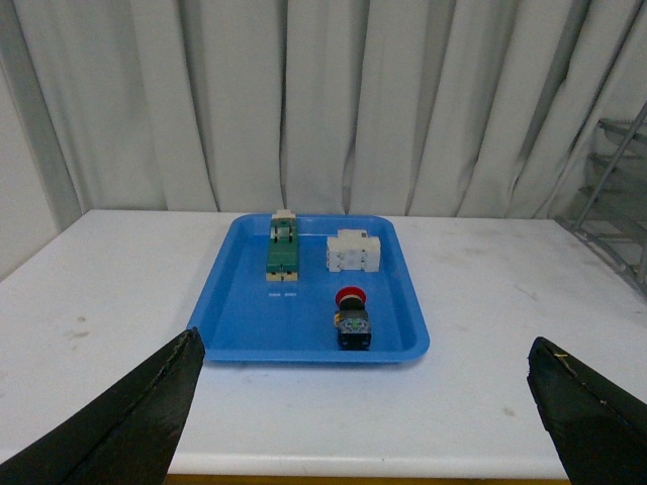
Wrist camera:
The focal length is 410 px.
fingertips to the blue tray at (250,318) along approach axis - 30.9 cm
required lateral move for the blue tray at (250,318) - left
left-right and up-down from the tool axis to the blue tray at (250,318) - left by 9.8 cm, down by 25.3 cm
